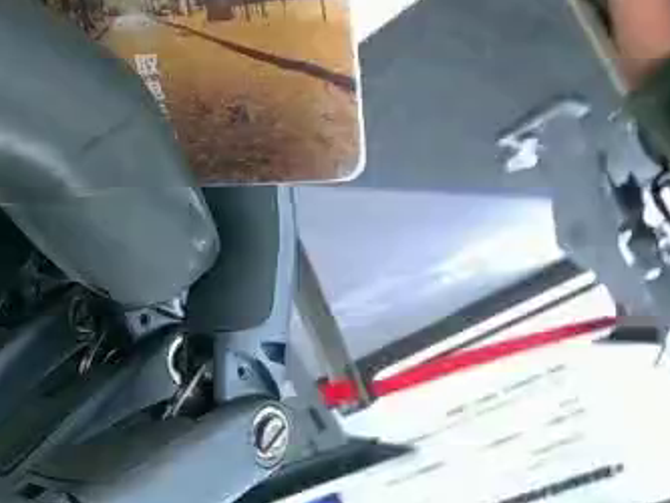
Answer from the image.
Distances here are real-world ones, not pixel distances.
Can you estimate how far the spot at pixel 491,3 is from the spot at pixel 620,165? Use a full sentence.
The distance from the spot at pixel 620,165 to the spot at pixel 491,3 is 59 cm.
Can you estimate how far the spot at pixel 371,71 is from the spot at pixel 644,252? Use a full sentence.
The distance from the spot at pixel 644,252 to the spot at pixel 371,71 is 90 cm.
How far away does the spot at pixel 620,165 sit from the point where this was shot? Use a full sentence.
Measured from the camera, the spot at pixel 620,165 is 222 cm away.
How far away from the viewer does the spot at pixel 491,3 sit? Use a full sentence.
From where the picture was taken, the spot at pixel 491,3 is about 246 cm away.
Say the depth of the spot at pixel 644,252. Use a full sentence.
Seen from the camera, the spot at pixel 644,252 lies at a depth of 216 cm.
